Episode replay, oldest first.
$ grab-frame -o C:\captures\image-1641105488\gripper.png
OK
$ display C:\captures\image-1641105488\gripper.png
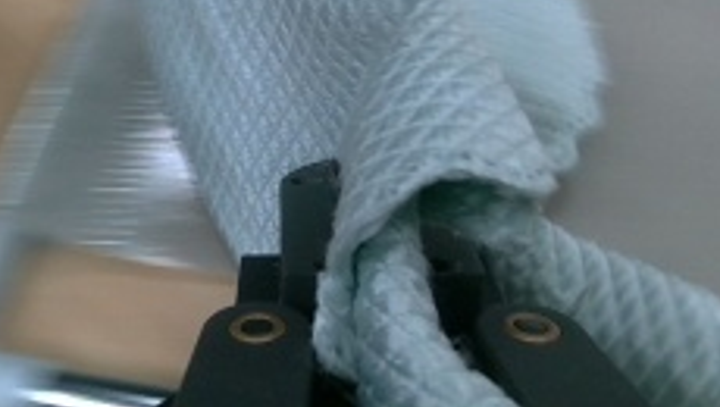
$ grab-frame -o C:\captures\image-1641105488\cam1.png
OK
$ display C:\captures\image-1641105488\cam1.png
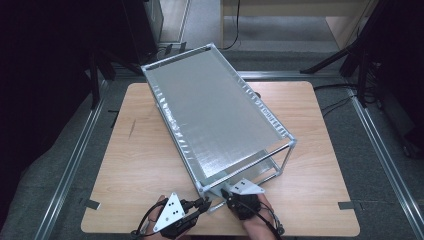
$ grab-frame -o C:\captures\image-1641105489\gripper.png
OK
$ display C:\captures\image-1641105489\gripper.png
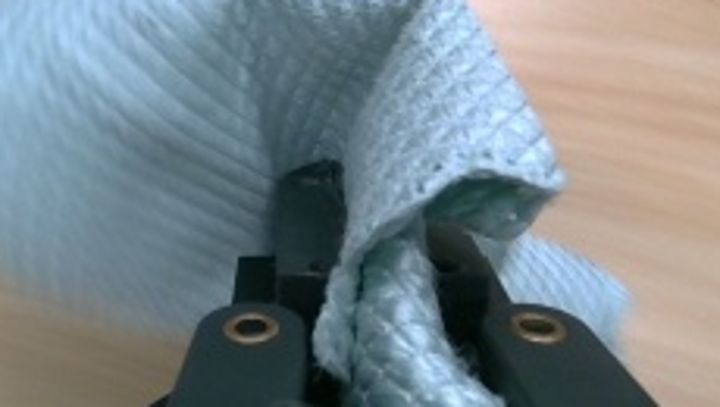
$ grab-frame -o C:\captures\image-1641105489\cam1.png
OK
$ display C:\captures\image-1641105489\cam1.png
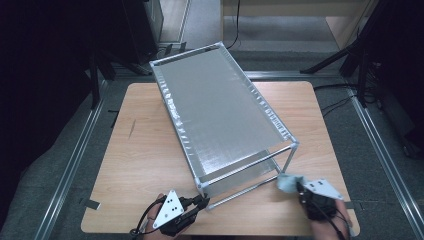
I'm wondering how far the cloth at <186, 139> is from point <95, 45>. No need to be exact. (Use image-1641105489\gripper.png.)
0.02 m
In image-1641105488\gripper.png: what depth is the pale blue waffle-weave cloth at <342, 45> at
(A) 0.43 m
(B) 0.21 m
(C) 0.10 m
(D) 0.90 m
(C)
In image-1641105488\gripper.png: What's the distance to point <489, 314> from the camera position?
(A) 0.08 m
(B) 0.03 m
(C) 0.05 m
(A)
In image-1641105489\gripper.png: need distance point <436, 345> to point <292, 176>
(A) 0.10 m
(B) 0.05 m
(B)
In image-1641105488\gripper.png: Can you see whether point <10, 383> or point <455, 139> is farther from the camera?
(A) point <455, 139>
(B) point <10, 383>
(B)
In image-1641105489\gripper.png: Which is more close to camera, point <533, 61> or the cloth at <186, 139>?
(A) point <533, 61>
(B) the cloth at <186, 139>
(B)
